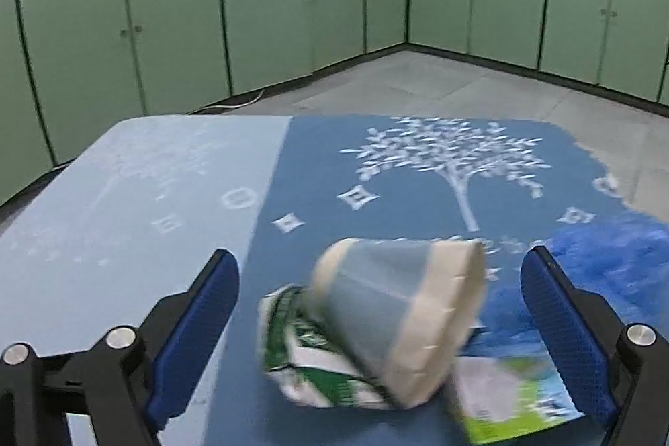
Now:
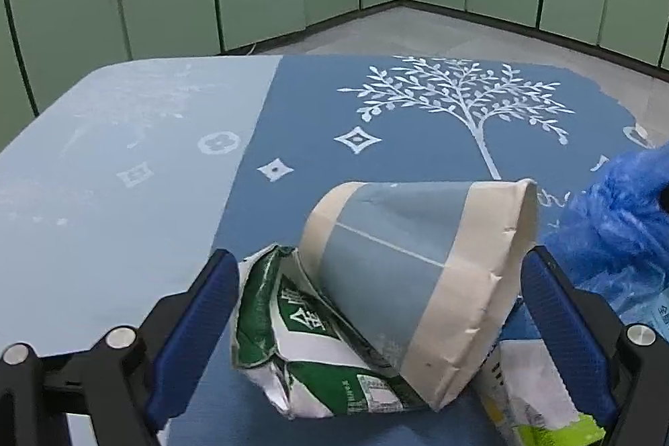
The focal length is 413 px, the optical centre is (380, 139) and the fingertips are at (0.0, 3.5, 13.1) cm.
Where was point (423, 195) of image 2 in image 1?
[398, 250]
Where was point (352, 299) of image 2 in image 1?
[347, 325]
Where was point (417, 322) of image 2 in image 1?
[390, 341]
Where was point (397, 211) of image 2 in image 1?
[379, 262]
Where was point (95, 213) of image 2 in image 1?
[133, 256]
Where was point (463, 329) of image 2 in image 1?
[422, 346]
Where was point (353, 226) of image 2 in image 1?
[349, 272]
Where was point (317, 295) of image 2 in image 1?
[322, 323]
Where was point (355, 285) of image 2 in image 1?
[349, 316]
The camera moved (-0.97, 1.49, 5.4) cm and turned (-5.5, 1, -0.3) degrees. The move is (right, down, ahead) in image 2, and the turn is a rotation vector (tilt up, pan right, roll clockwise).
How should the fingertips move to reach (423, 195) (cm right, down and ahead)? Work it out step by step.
Same point in image 1: (398, 250)
Lens distortion: small
Without the rotation = (398, 250) rotated by (5.5, -1, 0.3) degrees = (390, 208)
Disparity in x = 390 - 423 = -33 px
Pixels from centre = 390 - 380 = 10 px
Depth = (focal length × move right - pixels from centre × move ahead) / disparity = (413 × (-0.97) - 10 × 5.4) / (-33) = (-400.61 - 54) / (-33) = -454.61 / (-33) = 13.8 cm
Right of the camera = (x - centre x) × depth / focal length = (423 - 380) × 13.8 / 413 = 1.4 cm
Down from the camera = (y - centre y) × depth / focal length = (195 - 139) × 13.8 / 413 = 1.9 cm
From the fingertips = (right, down, depth) - fingertips = (1.4, 1.9, 13.8) - (0.0, 3.5, 13.1) = (1.4, -1.6, 0.7) cm
Between the fingers? maybe
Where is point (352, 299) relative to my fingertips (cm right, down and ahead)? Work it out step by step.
Same point in image 1: (347, 325)
Lens distortion: too large to triangulate
Depth ≈ 13.9 cm
Right of the camera ≈ -1.0 cm
Down from the camera ≈ 5.7 cm
From the fingertips = (right, down, depth) - fingertips = (-1.0, 5.7, 13.9) - (0.0, 3.5, 13.1) = (-1.0, 2.2, 0.8) cm
Between the fingers? no
